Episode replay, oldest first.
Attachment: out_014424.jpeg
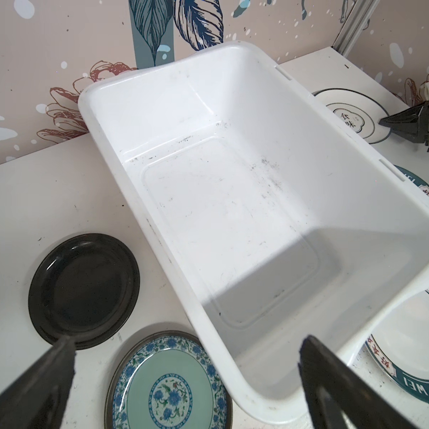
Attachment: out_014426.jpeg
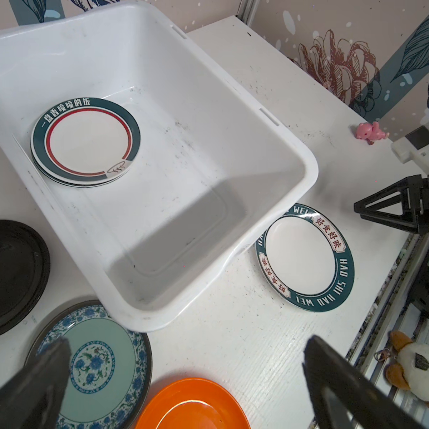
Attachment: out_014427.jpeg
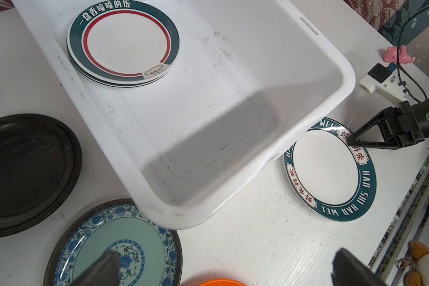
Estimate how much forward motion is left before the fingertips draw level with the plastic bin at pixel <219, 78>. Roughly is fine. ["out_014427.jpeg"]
0.37 m
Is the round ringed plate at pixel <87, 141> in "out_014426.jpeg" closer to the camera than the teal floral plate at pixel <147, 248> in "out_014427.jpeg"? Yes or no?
No
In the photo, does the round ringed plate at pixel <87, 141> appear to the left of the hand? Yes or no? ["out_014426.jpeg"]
Yes
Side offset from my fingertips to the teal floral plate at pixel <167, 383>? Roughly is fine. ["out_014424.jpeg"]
Left by 0.02 m
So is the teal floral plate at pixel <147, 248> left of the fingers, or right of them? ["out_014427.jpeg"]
Left
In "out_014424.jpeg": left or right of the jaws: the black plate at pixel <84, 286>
Left
